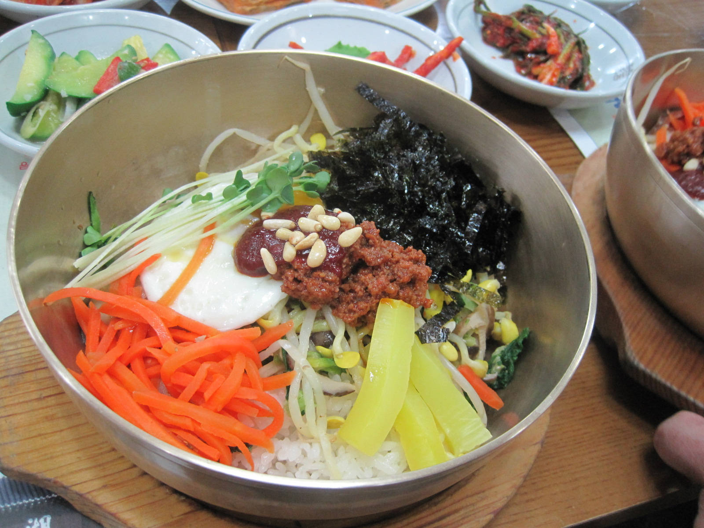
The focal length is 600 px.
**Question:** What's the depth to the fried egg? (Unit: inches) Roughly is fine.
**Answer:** 8 inches

